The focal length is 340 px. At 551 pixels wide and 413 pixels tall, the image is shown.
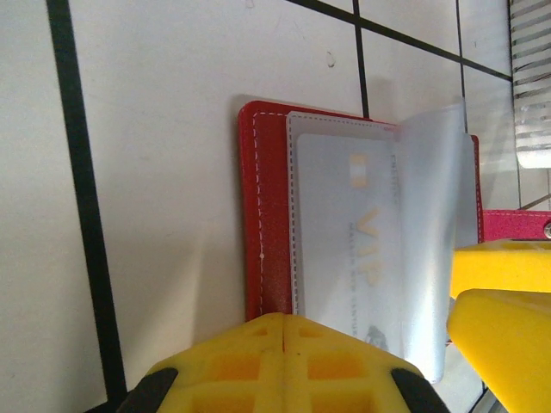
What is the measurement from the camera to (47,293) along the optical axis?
6.3 cm

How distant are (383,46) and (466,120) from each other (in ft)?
0.288

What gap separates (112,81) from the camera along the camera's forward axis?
0.233ft

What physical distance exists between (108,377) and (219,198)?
1.82 inches

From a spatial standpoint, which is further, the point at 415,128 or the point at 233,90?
the point at 415,128

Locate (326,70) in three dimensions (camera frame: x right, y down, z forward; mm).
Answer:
(18, -47, 116)

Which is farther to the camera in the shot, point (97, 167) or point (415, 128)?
point (415, 128)

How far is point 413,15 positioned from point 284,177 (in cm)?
12.0

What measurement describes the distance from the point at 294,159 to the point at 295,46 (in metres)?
0.039

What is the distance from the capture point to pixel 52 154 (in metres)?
0.064

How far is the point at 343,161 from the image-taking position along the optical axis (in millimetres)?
105

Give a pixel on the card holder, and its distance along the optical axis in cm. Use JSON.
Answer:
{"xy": [268, 242], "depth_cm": 9.0}

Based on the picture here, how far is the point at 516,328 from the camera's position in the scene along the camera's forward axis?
80mm

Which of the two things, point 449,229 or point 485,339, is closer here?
point 485,339

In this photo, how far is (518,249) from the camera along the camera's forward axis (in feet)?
0.424

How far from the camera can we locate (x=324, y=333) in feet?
0.258

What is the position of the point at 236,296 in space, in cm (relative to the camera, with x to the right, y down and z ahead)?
(-1.0, 2.3, 9.1)

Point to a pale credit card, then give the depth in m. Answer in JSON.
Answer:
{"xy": [344, 233], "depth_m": 0.106}

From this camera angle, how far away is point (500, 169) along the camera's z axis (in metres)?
0.234
